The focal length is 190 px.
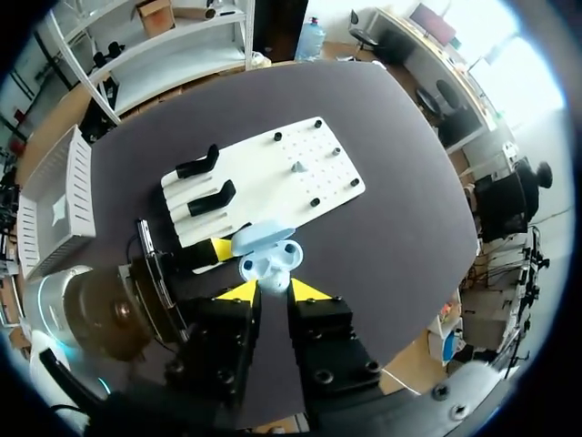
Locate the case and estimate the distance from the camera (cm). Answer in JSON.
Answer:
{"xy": [270, 259], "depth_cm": 14.2}

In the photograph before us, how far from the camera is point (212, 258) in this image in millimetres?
141

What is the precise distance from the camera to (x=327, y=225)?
0.286 m

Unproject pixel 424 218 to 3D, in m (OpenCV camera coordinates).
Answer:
(0.300, 0.014, 0.317)

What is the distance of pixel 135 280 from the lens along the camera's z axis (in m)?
0.119

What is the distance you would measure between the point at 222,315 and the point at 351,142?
34.7cm

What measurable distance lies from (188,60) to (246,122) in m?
1.462

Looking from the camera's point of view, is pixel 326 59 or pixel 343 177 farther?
pixel 326 59

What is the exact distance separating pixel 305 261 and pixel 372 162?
0.725ft

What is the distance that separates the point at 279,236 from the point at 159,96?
161.5 centimetres

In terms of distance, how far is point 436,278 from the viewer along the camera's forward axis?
0.295m

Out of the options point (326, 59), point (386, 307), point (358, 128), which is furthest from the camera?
point (326, 59)

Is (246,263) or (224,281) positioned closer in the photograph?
(246,263)

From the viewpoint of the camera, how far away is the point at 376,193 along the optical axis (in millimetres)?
311

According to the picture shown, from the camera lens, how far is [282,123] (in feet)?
1.033

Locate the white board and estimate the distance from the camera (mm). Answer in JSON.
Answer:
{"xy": [282, 167], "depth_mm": 287}

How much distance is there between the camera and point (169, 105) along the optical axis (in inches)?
11.78

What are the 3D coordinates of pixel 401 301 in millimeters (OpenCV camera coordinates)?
(225, 166, 275)

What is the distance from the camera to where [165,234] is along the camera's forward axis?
0.250m
